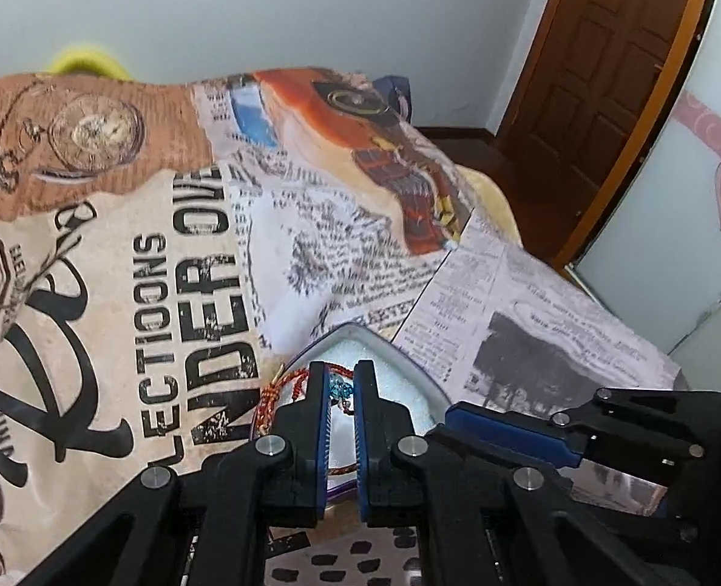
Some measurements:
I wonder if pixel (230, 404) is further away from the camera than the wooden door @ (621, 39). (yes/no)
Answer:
No
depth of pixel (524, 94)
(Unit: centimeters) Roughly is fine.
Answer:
173 cm
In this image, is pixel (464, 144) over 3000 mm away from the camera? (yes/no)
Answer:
No
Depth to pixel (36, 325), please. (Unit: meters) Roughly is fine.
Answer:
0.16 m
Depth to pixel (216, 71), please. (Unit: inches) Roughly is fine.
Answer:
42 in
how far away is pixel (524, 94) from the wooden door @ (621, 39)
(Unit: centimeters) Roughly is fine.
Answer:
70 cm
